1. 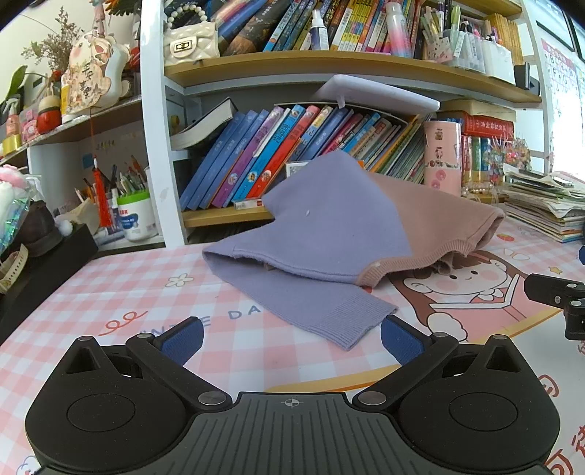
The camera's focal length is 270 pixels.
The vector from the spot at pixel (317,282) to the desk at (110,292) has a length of 28 cm.
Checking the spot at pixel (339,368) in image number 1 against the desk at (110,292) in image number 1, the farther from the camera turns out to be the desk at (110,292) in image number 1.
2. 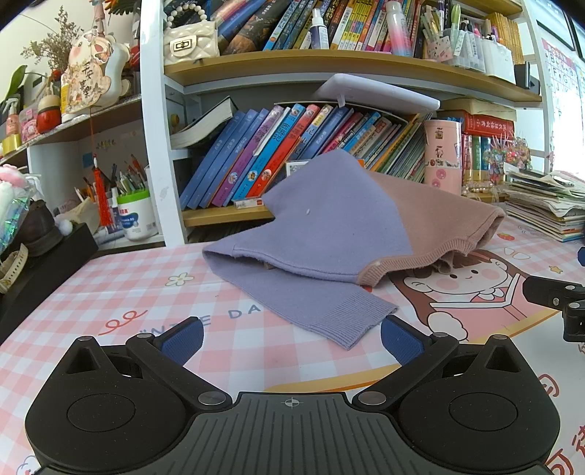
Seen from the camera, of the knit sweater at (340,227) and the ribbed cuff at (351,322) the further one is the knit sweater.
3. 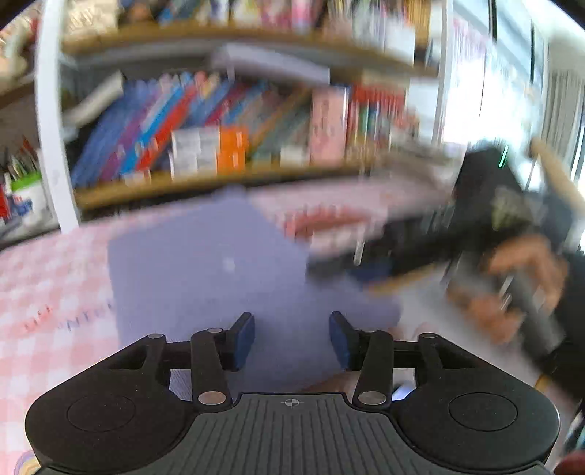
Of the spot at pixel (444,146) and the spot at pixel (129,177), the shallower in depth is the spot at pixel (129,177).
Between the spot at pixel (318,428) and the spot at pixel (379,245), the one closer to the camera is the spot at pixel (318,428).
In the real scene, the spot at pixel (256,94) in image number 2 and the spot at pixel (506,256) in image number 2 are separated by 61 cm, point to point.
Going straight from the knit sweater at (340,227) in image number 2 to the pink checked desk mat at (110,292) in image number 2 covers 33 cm.
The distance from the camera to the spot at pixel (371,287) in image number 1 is 29 cm.
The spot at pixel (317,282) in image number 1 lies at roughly 29 cm from the camera.
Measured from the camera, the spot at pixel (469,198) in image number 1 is 51 cm away.
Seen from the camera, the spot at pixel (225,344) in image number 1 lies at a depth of 22 cm.
